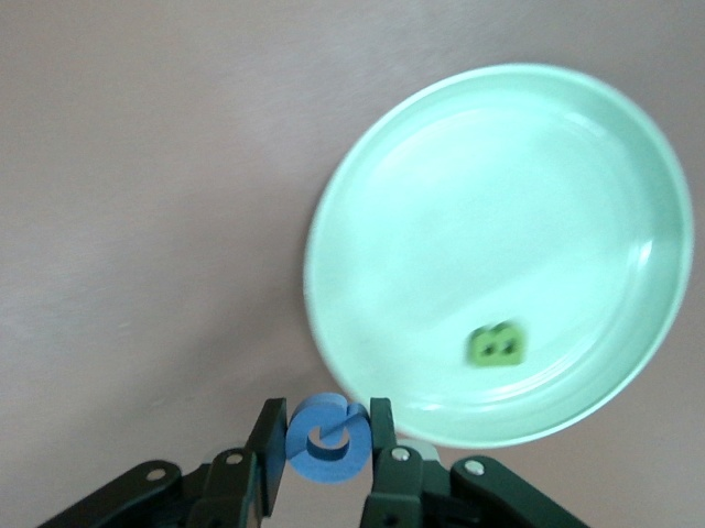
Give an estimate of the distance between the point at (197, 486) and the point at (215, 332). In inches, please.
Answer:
5.1 inches
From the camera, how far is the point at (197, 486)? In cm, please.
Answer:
11.2 centimetres
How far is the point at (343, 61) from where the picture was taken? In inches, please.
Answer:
8.2 inches
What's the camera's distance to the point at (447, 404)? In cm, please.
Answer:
24.9 centimetres
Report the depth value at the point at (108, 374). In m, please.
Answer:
0.236 metres
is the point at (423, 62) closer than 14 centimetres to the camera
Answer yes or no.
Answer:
no
